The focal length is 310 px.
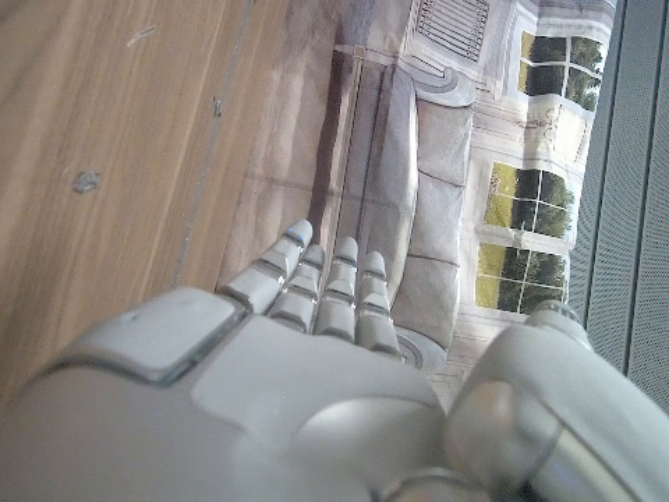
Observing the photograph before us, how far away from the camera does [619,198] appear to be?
4.336 ft

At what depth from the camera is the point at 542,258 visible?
743mm

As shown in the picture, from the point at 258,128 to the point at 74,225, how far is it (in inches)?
21.55

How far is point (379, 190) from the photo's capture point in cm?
70.6

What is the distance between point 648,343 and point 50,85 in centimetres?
170.3

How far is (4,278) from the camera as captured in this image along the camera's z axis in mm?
167

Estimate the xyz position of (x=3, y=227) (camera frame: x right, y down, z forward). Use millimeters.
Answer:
(-156, -10, 160)

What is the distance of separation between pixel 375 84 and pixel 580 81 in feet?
1.842

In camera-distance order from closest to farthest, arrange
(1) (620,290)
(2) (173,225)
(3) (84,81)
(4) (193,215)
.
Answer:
(3) (84,81) < (2) (173,225) < (4) (193,215) < (1) (620,290)

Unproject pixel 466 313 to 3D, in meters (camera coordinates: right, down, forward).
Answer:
(0.320, 0.139, 0.720)

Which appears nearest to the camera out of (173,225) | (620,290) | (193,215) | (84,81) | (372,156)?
(84,81)

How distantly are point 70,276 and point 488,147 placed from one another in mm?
836

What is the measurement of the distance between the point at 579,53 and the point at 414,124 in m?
0.507

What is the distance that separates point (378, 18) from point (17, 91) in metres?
0.762

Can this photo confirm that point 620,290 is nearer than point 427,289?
No

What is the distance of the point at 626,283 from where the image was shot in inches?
48.12

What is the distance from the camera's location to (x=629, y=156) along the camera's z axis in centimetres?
132.5

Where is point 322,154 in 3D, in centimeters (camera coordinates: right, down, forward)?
(-2.3, -20.1, 70.9)

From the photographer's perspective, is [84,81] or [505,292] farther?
[505,292]

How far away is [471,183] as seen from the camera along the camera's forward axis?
76.7 centimetres

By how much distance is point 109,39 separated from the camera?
0.202m

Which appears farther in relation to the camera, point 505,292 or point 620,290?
point 620,290

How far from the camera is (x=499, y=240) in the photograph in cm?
75.6
